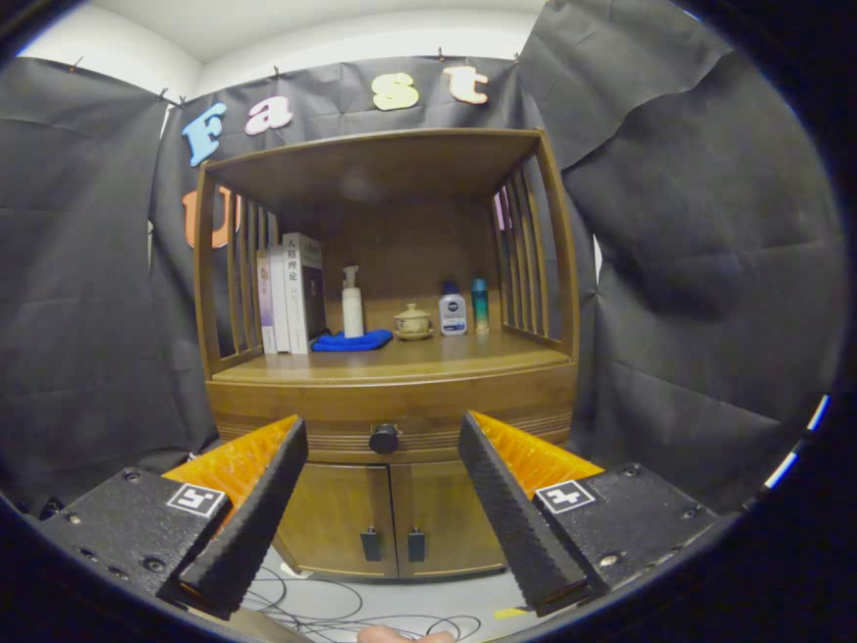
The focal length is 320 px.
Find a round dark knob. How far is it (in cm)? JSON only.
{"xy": [382, 440], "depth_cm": 37.7}
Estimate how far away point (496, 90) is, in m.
1.00
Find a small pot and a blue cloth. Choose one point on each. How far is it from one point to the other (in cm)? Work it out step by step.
Small pot: pixel (412, 327), depth ~ 67.7 cm
Blue cloth: pixel (373, 340), depth ~ 65.6 cm
Difference in the image plane ~ 8.8 cm
Depth difference = 67.7 - 65.6 = 2.1 cm
Straight-line distance = sqrt(difference in the image plane**2 + depth difference**2) = sqrt(8.8**2 + 2.1**2) = 9.0 cm
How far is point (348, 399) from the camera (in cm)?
40.5
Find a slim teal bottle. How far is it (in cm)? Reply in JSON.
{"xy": [478, 283], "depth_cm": 71.7}
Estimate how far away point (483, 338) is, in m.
0.65
